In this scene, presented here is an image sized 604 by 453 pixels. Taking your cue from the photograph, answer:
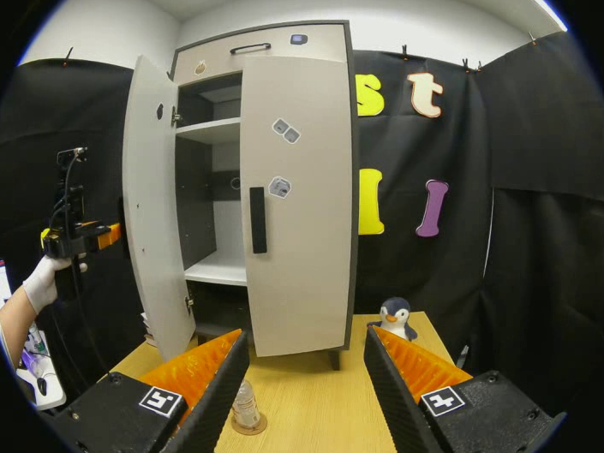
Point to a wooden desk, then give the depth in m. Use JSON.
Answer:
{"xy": [318, 421], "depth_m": 0.452}

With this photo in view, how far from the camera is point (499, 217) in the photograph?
3.207 feet

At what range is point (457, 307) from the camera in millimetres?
1130

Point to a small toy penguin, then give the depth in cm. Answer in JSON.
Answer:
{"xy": [394, 316], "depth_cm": 69.3}

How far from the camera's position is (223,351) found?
0.118m

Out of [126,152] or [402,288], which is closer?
[126,152]

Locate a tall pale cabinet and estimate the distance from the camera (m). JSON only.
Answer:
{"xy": [266, 53], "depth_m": 0.500}

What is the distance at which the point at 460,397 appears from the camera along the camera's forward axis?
0.056 metres

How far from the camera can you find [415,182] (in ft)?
3.460

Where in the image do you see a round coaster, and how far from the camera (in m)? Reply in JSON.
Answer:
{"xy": [249, 428], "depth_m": 0.406}

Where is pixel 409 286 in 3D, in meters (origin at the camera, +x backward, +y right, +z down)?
(-1.148, 0.519, 0.321)

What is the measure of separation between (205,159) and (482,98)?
1382mm

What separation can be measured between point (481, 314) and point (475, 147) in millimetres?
985

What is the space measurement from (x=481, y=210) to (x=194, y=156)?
1255 mm

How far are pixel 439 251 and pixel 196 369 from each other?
4.032 ft

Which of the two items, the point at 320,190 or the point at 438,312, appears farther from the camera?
the point at 438,312

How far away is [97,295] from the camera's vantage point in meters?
0.919

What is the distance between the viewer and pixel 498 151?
0.908m

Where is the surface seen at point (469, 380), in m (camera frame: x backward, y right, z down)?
(-0.066, 0.068, 0.067)

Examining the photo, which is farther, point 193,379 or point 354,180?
point 354,180

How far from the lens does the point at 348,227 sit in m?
0.572
